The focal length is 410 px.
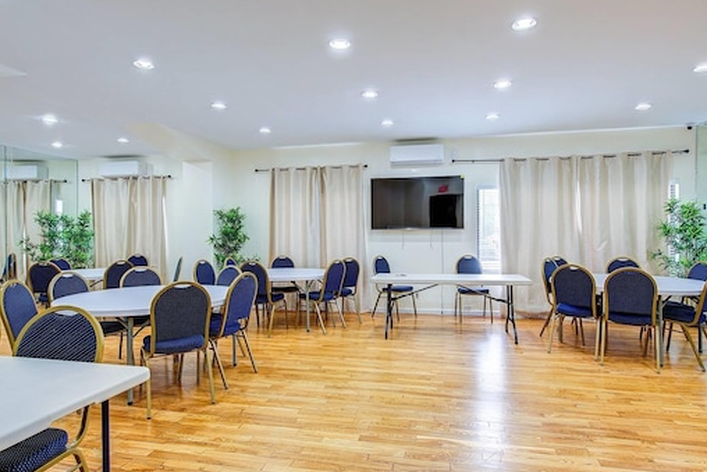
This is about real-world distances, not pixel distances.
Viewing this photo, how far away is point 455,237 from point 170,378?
4.24 metres

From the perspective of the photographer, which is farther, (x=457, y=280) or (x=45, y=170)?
(x=45, y=170)

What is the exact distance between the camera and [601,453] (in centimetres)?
222

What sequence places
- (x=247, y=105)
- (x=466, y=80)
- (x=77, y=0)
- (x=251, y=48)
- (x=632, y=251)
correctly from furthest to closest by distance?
(x=632, y=251)
(x=247, y=105)
(x=466, y=80)
(x=251, y=48)
(x=77, y=0)

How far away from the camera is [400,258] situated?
6.35m

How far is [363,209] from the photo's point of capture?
642cm

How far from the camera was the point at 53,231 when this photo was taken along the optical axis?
6.92 meters

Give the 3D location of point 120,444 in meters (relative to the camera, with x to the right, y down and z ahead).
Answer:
(-1.36, 1.22, 2.41)

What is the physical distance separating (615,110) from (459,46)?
2.78 metres

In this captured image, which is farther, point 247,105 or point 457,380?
point 247,105

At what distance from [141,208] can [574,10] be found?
6904mm

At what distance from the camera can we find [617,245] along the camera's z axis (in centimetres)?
552

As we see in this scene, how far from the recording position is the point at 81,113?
15.4ft

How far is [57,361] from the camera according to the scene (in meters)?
1.66

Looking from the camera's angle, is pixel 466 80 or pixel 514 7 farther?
pixel 466 80

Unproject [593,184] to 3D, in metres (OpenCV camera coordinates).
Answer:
(3.33, -0.72, 5.59)

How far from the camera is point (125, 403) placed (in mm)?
3002

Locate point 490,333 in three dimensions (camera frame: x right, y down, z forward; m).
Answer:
(1.65, 1.17, 4.88)

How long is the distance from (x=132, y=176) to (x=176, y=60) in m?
4.55

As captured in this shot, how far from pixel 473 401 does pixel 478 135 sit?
4118 millimetres

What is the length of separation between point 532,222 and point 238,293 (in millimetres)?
4345

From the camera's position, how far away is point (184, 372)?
3.66 meters

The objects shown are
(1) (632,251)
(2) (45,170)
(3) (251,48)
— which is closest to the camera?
(3) (251,48)
